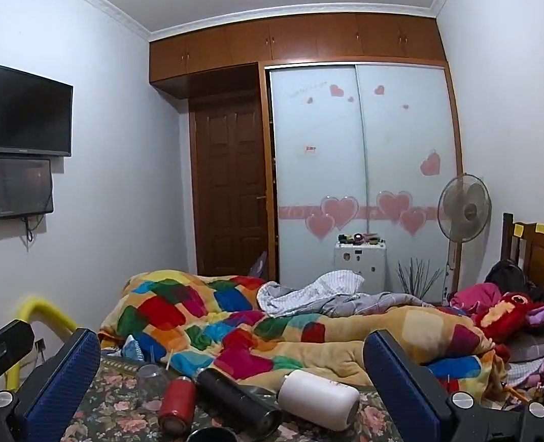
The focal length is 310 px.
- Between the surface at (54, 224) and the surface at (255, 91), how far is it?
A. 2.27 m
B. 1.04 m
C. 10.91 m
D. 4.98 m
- A
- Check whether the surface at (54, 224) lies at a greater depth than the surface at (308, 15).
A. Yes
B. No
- B
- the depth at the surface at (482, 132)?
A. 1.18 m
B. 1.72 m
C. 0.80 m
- B
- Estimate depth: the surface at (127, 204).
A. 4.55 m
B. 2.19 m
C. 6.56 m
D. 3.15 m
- B
